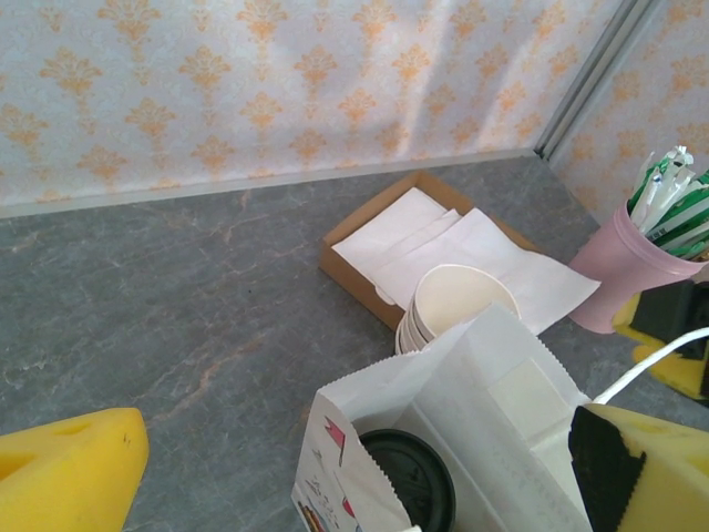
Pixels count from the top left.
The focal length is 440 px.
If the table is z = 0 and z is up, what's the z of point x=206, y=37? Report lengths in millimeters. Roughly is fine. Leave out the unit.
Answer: 198
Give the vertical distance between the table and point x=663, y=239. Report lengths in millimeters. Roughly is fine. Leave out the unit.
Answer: 141
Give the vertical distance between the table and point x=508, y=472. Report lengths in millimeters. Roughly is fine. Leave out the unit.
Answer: 170
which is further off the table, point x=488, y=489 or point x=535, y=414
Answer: point x=535, y=414
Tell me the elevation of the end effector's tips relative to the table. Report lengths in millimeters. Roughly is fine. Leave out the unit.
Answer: 360
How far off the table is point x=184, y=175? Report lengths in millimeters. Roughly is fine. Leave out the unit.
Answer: 0
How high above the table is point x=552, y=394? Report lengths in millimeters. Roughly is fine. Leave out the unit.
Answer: 254
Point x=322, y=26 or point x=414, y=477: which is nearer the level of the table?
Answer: point x=414, y=477
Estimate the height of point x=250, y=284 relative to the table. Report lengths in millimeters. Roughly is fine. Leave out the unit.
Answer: 0
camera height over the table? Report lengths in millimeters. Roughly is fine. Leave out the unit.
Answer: 453
